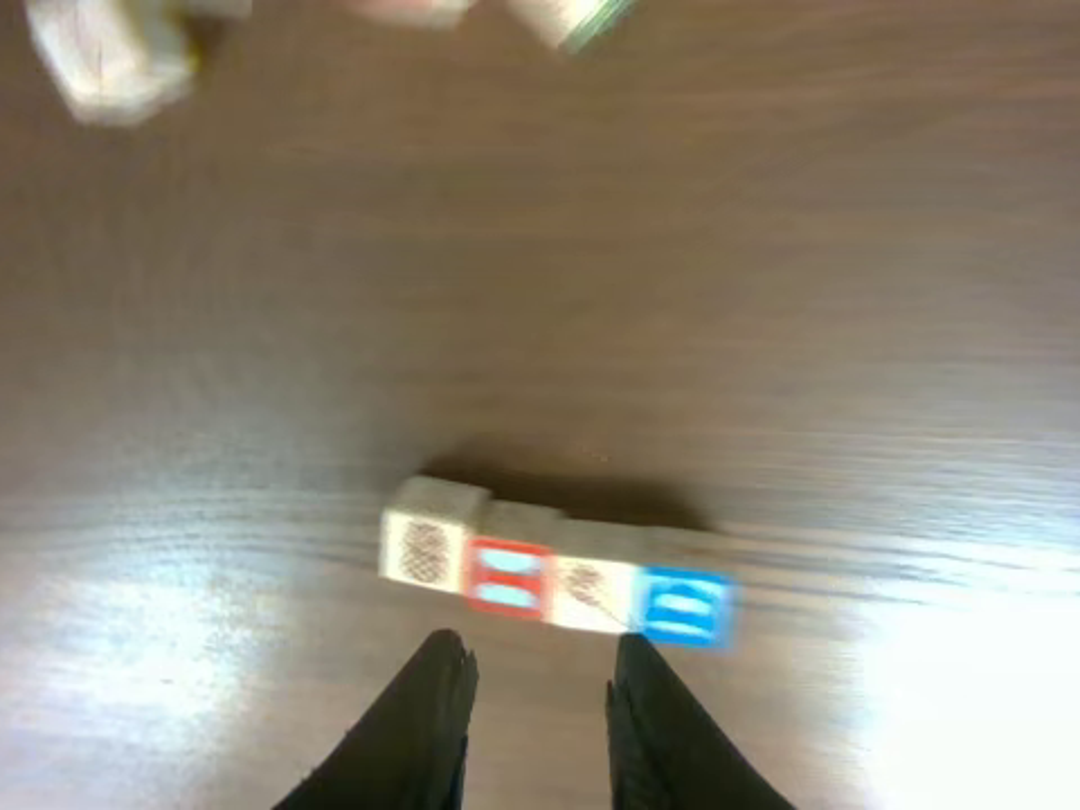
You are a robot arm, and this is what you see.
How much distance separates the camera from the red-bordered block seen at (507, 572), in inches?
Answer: About 9.8in
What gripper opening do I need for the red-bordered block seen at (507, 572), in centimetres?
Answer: About 2.9cm
